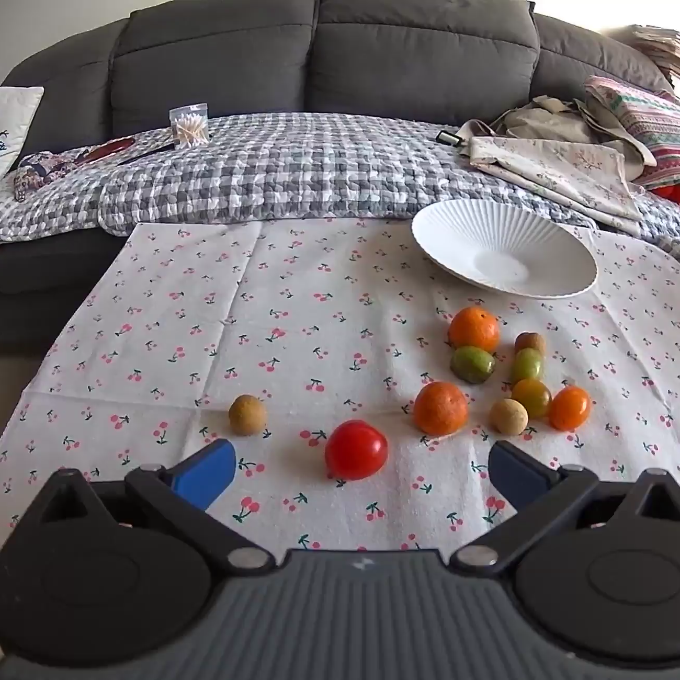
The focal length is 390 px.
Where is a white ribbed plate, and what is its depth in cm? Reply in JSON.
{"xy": [499, 246], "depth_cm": 45.6}
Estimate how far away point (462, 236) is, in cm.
45.1
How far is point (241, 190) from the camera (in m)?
0.48
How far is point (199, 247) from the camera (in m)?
0.45
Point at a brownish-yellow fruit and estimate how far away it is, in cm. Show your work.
Location: (246, 414)
Opposite edges: (244, 395), (250, 435)
Size in the image = sqrt((250 - 244)^2 + (435 - 395)^2) = 40 px
Real size ≈ 2.8 cm
Depth = focal length * real size / size in the image = 390 * 2.8 / 40 = 27.3 cm
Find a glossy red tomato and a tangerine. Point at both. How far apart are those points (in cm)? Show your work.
Glossy red tomato: at (357, 447), depth ≈ 23.1 cm
Tangerine: at (441, 409), depth ≈ 25.2 cm
Gap in the image plane ≈ 5.9 cm
Depth gap = 25.2 - 23.1 = 2.1 cm
Total distance = sqrt(gap in the image plane^2 + depth gap^2) = sqrt(5.9^2 + 2.1^2) = 6.3 cm
